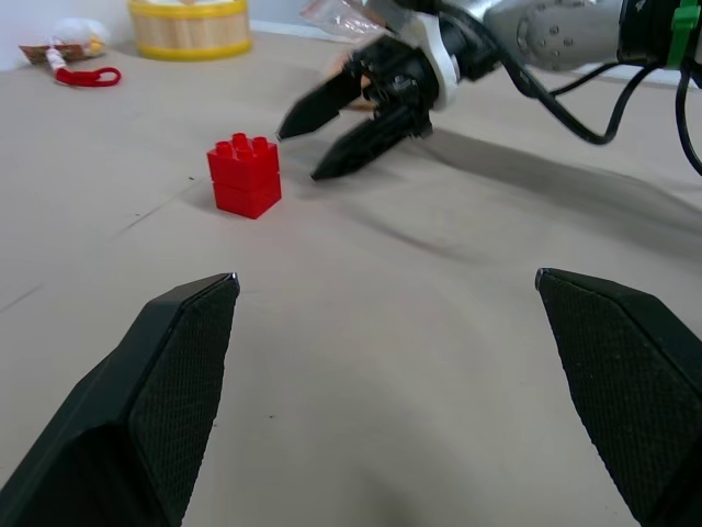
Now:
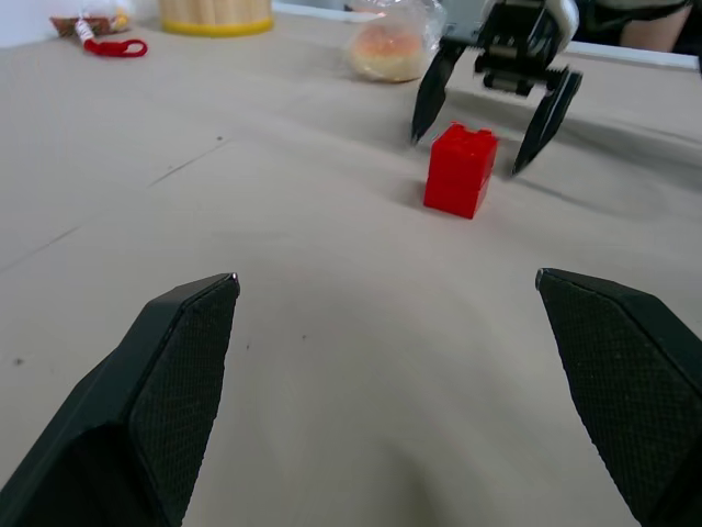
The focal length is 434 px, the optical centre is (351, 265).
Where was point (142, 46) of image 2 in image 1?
[115, 75]
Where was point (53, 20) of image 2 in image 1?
[22, 48]
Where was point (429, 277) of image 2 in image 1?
[407, 332]
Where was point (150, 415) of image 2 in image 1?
on the gripper
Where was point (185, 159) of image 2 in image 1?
[156, 202]
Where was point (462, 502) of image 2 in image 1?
out of view
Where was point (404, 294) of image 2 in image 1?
[381, 354]
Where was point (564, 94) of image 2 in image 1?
moved
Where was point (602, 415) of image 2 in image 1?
on the gripper
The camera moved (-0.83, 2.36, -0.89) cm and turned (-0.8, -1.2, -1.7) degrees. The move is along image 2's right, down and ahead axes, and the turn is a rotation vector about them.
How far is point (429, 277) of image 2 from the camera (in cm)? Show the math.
Same point in image 1: (407, 332)
Lens distortion: small
Corrected for the turn = (407, 332) rotated by (0.8, 1.2, 1.7) degrees = (414, 328)
Shift in y = 328 − 277 = 51 px
Pixels from centre = 328 − 265 = 63 px
Depth = (focal length × move down − pixels from centre × move ahead) ÷ shift = (434 × 2.36 − 63 × (-0.89)) ÷ 51 = (1024.24 − (-56.07)) ÷ 51 = 1080.31 ÷ 51 = 21.2 cm
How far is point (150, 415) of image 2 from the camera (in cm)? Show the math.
Same point in image 1: it moves with the camera, so can't triangulate
Depth by eye ≈ 6.0 cm
